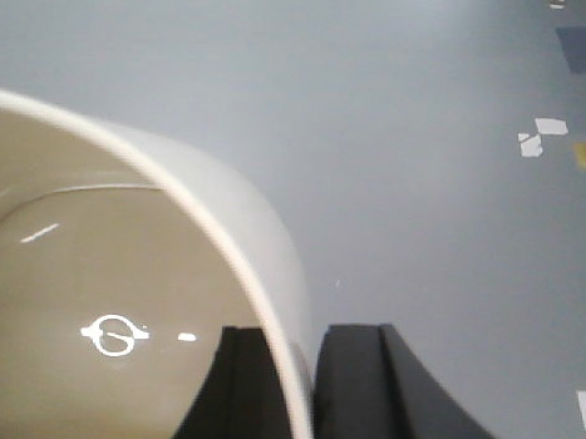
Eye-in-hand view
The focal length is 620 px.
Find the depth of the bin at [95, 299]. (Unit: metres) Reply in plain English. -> About 0.2 m.
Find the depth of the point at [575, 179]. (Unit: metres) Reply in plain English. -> About 1.4 m.
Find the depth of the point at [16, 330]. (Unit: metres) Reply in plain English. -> About 0.2 m.
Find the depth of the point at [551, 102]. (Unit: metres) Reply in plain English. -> About 1.6 m.
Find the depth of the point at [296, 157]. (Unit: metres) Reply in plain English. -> About 1.5 m.
